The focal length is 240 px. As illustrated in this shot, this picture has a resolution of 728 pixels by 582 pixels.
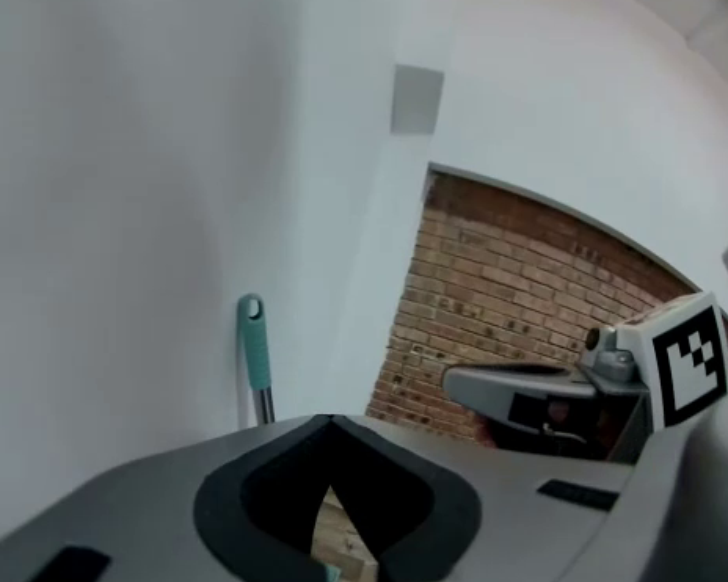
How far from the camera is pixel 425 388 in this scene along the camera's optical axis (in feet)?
3.503

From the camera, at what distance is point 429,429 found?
1.103 metres

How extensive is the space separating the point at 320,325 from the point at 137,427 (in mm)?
449

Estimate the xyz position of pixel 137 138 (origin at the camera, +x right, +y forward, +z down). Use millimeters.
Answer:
(-102, 69, -74)

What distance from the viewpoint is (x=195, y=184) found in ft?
0.377

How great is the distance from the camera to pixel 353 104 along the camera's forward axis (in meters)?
0.350

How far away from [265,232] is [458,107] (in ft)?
3.021

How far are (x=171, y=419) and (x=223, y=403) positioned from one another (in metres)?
0.074

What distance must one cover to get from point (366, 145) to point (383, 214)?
286 mm

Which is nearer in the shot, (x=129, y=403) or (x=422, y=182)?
(x=129, y=403)

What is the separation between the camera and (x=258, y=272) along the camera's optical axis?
215mm

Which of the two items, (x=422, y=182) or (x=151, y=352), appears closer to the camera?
(x=151, y=352)

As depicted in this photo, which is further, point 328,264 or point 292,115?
point 328,264

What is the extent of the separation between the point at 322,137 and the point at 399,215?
21.02 inches

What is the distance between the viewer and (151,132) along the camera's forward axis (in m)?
0.075

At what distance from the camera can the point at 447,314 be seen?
1.002 m

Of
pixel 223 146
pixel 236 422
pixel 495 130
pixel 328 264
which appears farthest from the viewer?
pixel 495 130

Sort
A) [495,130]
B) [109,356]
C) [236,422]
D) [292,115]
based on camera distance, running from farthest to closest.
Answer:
[495,130] > [236,422] > [292,115] > [109,356]

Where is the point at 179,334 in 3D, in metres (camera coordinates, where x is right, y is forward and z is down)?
(-0.124, 0.130, 0.030)

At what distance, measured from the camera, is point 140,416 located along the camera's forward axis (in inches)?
3.94

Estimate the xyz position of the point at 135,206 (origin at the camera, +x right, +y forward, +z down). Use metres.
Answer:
(-0.109, 0.080, -0.044)

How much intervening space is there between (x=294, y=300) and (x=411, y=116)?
72.6cm

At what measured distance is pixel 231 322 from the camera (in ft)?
0.626
